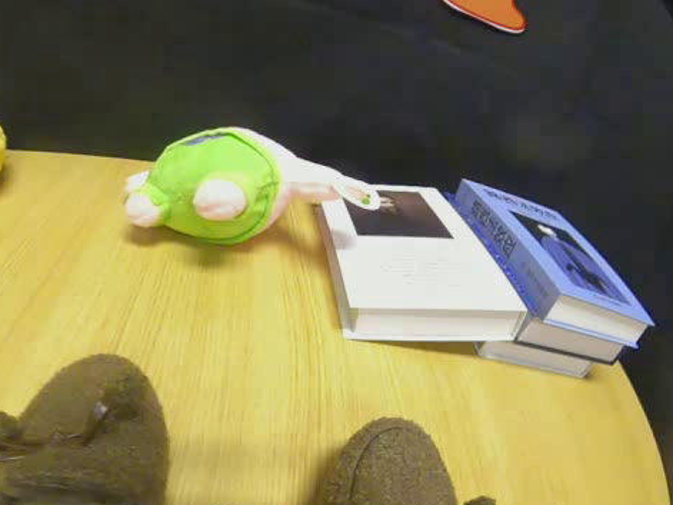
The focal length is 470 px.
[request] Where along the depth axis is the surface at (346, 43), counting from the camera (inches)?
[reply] 25 in
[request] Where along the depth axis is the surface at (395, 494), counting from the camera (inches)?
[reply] 7 in
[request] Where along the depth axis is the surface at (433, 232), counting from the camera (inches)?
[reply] 19 in
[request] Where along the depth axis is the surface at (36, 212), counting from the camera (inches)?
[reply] 17 in
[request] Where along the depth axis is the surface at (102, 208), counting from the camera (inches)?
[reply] 18 in
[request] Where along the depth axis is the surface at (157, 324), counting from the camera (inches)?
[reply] 13 in
